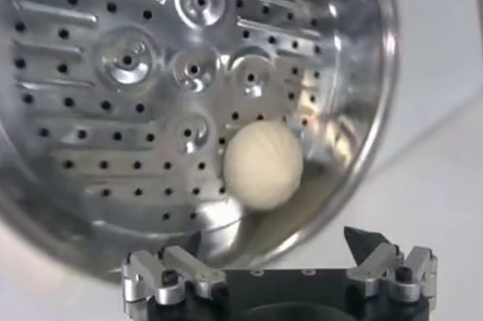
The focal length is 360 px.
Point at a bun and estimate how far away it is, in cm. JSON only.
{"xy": [263, 164], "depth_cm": 28.5}
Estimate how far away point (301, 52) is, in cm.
30.9
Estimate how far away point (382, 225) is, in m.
0.52
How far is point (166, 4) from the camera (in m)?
0.26
